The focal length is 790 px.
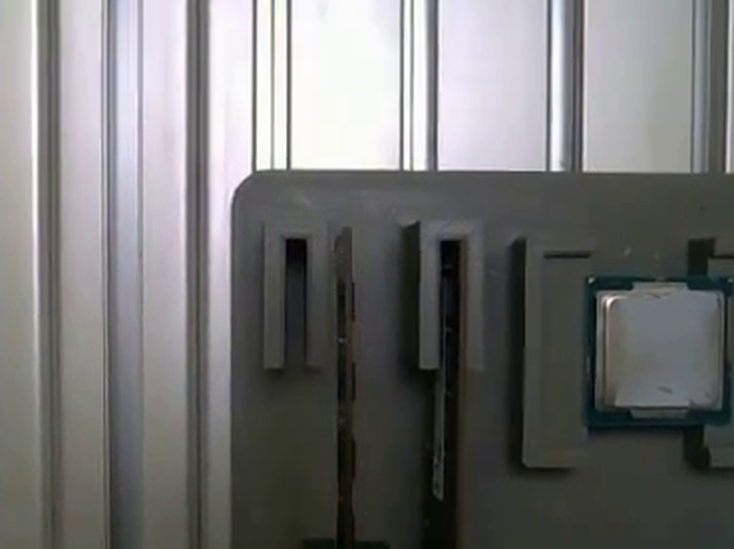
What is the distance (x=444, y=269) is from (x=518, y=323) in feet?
0.094

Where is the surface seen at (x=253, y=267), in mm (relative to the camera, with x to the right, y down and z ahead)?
(-29, -2, 201)

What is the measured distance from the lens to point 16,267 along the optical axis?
0.200 meters

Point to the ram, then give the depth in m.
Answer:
(345, 376), 0.185 m

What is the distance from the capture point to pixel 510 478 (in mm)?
206

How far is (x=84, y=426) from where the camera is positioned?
20.1 centimetres

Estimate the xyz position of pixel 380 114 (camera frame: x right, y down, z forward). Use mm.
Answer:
(3, -42, 212)

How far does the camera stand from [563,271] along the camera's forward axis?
0.200 metres

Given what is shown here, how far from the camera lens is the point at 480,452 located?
0.673 feet

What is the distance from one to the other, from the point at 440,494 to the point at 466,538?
0.066ft

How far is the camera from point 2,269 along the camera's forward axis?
200mm

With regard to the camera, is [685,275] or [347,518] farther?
[685,275]

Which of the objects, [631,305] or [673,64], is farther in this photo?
[673,64]

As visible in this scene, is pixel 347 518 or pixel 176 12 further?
pixel 176 12

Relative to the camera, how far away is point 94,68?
20.5 cm

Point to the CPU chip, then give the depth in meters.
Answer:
[659, 351], 0.199 meters

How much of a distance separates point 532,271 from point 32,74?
13.9cm

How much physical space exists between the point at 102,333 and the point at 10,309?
0.083ft

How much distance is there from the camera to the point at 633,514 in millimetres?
210
